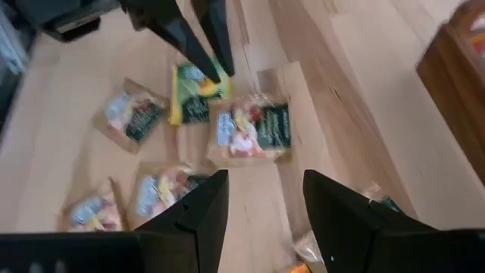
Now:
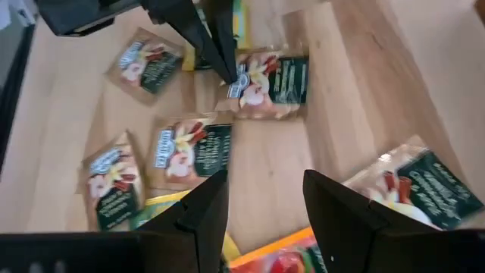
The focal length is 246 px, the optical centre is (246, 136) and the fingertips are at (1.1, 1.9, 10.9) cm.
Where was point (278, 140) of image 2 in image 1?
[258, 187]
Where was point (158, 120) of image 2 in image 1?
[142, 167]
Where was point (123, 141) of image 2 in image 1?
[106, 189]
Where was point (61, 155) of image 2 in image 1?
[41, 202]
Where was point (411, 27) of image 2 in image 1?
[367, 86]
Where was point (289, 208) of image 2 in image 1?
[263, 253]
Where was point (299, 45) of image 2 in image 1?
[278, 96]
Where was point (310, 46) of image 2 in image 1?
[287, 99]
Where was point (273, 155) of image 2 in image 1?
[250, 202]
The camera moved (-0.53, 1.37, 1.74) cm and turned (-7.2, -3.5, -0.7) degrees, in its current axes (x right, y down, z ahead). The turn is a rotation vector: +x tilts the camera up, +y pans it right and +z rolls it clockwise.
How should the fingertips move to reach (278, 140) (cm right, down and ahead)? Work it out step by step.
Same point in image 1: (258, 187)
Lens distortion: small
Corrected for the turn = (258, 187) rotated by (7.2, 3.5, 0.7) degrees = (272, 156)
Disparity in y = 156 - 140 = 16 px
Pixels from centre = 156 - 136 = 20 px
Depth = (focal length * move down - pixels from centre * move ahead) / disparity = (246 * 1.37 - 20 * 1.74) / 16 = (337.02 - 34.8) / 16 = 302.22 / 16 = 18.9 cm
Right of the camera = (x - centre x) * depth / focal length = (278 - 246) * 18.9 / 246 = 2.5 cm
Down from the camera = (y - centre y) * depth / focal length = (140 - 136) * 18.9 / 246 = 0.3 cm
From the fingertips = (right, down, depth) - fingertips = (2.5, 0.3, 18.9) - (1.1, 1.9, 10.9) = (1.4, -1.6, 8.0) cm
Between the fingers? no
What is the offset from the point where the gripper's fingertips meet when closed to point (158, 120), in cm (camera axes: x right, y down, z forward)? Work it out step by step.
Same point in image 1: (142, 167)
Lens distortion: small, but the parallax is too slight for a reliable depth
Depth ≈ 22.2 cm
Right of the camera ≈ -8.1 cm
Down from the camera ≈ -1.5 cm
From the fingertips = (right, down, depth) - fingertips = (-8.1, -1.5, 22.2) - (1.1, 1.9, 10.9) = (-9.2, -3.4, 11.3) cm
Between the fingers? no
